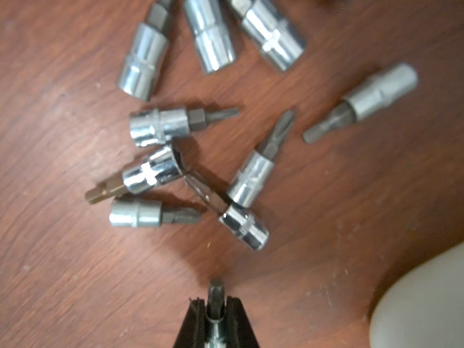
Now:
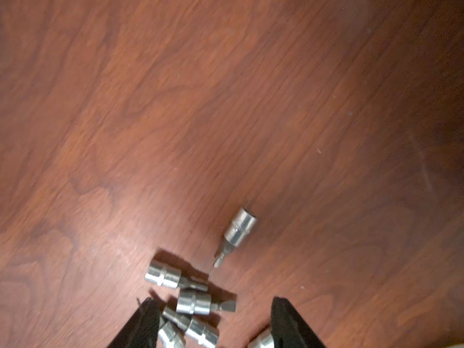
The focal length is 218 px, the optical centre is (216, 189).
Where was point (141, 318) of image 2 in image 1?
on the gripper
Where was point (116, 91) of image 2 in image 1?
out of view
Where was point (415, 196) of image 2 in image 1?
out of view
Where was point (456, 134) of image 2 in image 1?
out of view
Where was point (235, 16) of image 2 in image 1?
out of view
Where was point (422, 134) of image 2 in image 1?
out of view
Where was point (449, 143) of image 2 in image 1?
out of view
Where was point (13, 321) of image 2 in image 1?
out of view
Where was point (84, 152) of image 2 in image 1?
out of view
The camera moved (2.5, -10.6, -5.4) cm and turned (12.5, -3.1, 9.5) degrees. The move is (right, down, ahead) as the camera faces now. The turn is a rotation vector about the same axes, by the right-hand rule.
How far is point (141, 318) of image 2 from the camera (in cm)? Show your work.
In image 1: it moves with the camera, so can't triangulate
Depth by eye ~ 8.2 cm
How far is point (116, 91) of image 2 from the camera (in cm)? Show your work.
In image 1: out of view, so can't triangulate
Depth by eye ~ 10.3 cm
